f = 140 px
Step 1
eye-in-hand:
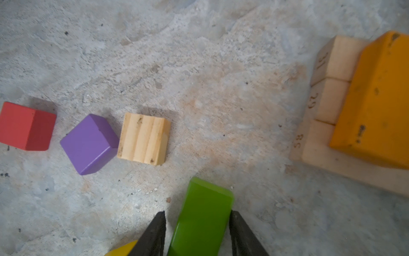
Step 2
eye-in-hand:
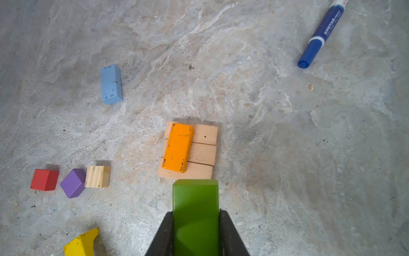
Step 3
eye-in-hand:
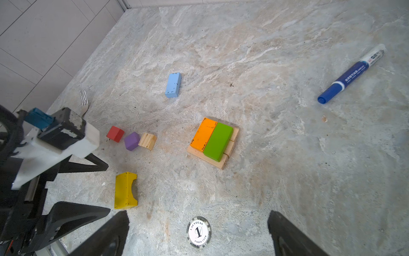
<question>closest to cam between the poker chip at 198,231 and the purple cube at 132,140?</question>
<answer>the poker chip</answer>
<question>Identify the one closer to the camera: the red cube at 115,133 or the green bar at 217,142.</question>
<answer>the green bar</answer>
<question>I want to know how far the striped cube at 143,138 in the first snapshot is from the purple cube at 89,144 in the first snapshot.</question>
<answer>4.0 centimetres</answer>
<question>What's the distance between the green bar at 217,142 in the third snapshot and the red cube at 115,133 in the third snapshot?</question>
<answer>25.6 centimetres</answer>
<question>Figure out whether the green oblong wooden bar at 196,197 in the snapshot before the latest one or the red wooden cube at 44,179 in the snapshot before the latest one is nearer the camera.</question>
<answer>the green oblong wooden bar</answer>
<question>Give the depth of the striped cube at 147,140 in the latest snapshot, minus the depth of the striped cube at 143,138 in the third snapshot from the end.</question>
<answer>21.4 centimetres</answer>
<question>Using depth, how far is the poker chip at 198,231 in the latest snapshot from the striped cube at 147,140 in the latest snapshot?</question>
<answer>19.1 centimetres</answer>
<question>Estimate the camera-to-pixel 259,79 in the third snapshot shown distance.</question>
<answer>30.4 centimetres</answer>
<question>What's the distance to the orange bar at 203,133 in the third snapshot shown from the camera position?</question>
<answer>26.1 centimetres</answer>
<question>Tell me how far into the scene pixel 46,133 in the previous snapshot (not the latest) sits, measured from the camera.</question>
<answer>26.8 centimetres</answer>
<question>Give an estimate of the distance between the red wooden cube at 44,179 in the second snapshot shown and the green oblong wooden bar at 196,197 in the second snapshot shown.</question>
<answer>28.6 centimetres</answer>
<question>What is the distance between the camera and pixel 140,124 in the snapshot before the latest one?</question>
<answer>23.6 centimetres</answer>
